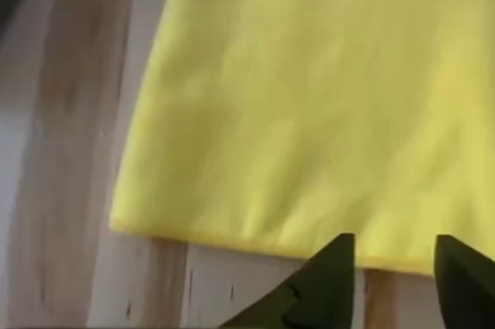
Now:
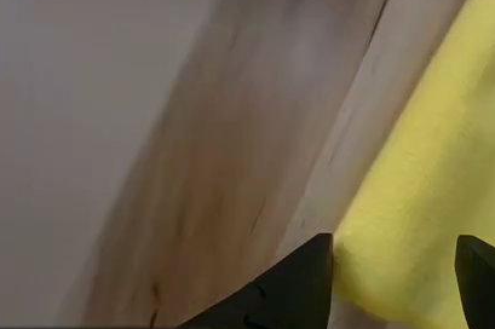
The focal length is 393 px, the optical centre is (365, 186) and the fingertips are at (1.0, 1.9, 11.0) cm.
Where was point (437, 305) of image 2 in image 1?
[197, 218]
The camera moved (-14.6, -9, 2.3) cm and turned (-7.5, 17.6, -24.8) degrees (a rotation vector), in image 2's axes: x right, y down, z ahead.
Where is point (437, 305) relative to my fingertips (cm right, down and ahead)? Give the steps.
Match in image 1: (197, 218)
Lens distortion: small
With the camera's turn undone = (197, 218) rotated by (7.5, -17.6, 24.8) degrees = (42, 49)
Parallax in x = 42 - 437 = -395 px
Pixels from centre = 42 - 365 = -323 px
Depth = (focal length * move right - pixels from centre * move ahead) / parallax = (393 * (-14.6) - (-323) * 2.3) / (-395) = (-5737.8 - (-742.9)) / (-395) = -4994.9 / (-395) = 12.6 cm
Right of the camera = (x - centre x) * depth / focal length = (437 - 365) * 12.6 / 393 = 2.3 cm
Down from the camera = (y - centre y) * depth / focal length = (305 - 186) * 12.6 / 393 = 3.8 cm
From the fingertips = (right, down, depth) - fingertips = (2.3, 3.8, 12.6) - (1.0, 1.9, 11.0) = (1.3, 1.9, 1.6) cm
Between the fingers? no
